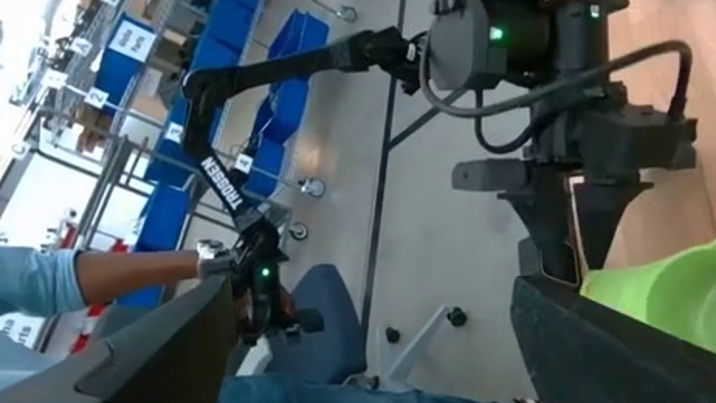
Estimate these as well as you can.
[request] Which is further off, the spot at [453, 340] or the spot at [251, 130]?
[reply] the spot at [251, 130]
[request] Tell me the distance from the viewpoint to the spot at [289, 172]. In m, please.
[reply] about 3.66m
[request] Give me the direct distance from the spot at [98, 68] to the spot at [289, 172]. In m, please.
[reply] about 1.42m
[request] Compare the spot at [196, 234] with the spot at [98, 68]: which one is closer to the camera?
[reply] the spot at [98, 68]
